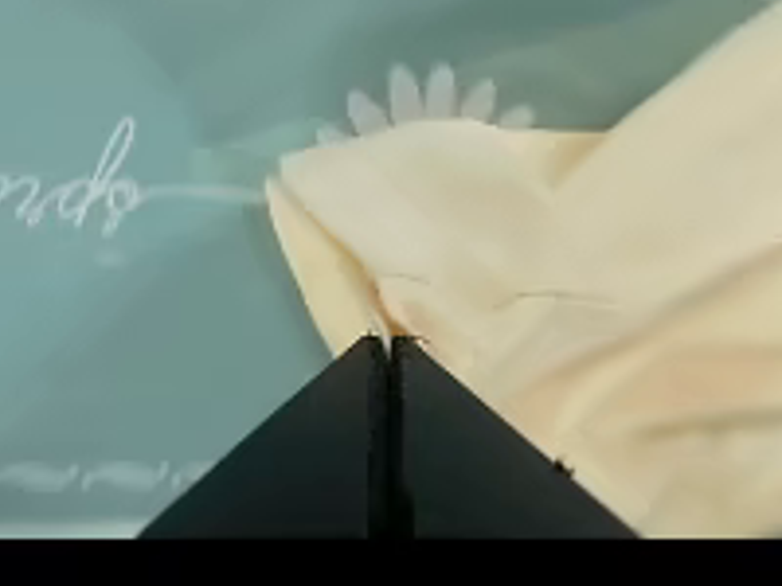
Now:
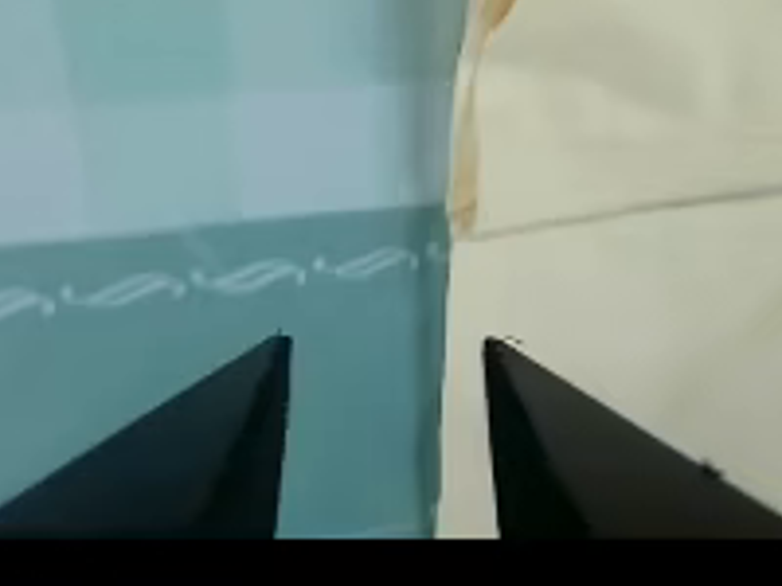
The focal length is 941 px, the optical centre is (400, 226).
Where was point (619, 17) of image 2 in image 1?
out of view
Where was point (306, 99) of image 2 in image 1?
out of view
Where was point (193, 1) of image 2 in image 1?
out of view
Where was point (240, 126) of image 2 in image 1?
out of view
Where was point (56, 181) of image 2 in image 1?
out of view
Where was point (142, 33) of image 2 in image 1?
out of view
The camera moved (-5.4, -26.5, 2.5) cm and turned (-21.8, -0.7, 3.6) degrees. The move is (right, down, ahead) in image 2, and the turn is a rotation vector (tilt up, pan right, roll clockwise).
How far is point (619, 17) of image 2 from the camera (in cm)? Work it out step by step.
Match in image 1: out of view, so can't triangulate
Depth by eye ~ 25.9 cm
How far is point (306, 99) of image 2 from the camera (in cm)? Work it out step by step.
Match in image 1: out of view, so can't triangulate
Depth by eye ~ 24.6 cm
